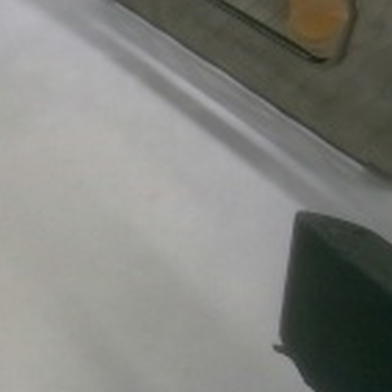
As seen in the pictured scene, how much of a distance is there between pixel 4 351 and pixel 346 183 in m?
0.121

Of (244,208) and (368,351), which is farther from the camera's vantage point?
(244,208)

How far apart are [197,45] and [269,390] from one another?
12.6cm

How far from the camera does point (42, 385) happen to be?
0.549ft

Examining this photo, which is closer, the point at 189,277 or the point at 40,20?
the point at 189,277

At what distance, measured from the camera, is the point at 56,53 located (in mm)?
238

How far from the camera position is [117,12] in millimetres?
250

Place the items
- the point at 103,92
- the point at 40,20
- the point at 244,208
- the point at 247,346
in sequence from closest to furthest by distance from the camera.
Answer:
1. the point at 247,346
2. the point at 244,208
3. the point at 103,92
4. the point at 40,20

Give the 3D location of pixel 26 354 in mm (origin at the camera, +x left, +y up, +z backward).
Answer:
(50, -47, -172)

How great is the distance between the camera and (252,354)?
176 millimetres

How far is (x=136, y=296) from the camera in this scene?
18.4cm

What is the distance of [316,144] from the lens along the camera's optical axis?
0.216 meters

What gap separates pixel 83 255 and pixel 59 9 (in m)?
0.118

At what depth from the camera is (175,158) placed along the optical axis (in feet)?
0.695

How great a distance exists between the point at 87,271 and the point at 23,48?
4.16 inches

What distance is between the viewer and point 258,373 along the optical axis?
0.569 ft

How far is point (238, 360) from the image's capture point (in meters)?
0.175

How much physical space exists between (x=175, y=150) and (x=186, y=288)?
5.2cm

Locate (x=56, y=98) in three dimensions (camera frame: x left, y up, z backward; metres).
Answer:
(0.053, 0.038, -0.225)

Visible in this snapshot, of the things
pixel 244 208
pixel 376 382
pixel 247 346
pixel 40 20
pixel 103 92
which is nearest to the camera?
pixel 376 382

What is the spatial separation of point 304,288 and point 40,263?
0.110 m

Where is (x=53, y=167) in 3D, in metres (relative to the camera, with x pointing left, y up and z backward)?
(0.050, 0.010, -0.208)

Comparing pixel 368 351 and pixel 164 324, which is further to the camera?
pixel 164 324
